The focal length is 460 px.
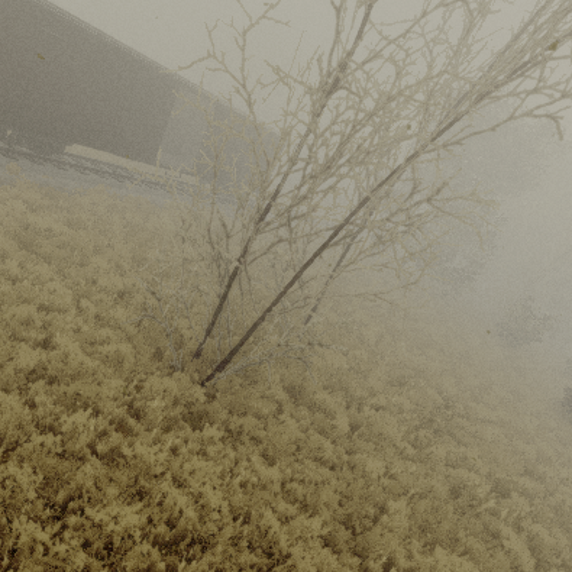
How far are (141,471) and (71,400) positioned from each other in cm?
160

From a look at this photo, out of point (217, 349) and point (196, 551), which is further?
point (217, 349)

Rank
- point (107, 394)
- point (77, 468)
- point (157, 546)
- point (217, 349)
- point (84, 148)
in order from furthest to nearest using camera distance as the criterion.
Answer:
point (84, 148)
point (217, 349)
point (107, 394)
point (77, 468)
point (157, 546)

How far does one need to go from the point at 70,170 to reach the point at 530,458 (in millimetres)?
19060

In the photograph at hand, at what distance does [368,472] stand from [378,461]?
753mm

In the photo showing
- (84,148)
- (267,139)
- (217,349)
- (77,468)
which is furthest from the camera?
(267,139)

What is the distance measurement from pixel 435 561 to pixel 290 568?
9.12ft

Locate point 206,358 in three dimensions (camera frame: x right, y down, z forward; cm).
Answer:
(-170, 156, 960)

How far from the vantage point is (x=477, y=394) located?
17.1 metres

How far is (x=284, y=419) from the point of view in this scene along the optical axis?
9134 millimetres

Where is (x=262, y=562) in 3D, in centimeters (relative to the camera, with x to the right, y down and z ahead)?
(-31, 364, 572)

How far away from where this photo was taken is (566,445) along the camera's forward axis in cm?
1673

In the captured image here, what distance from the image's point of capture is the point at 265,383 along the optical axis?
10371 millimetres

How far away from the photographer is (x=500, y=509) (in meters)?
9.68

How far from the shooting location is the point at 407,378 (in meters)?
15.3

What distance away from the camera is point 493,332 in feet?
107

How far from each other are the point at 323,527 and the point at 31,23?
1612cm

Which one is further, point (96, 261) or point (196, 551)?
point (96, 261)

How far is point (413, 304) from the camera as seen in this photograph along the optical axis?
28.2 metres

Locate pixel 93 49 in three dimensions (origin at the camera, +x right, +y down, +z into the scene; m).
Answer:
(-6.67, -8.01, 16.49)

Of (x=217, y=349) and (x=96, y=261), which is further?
(x=96, y=261)
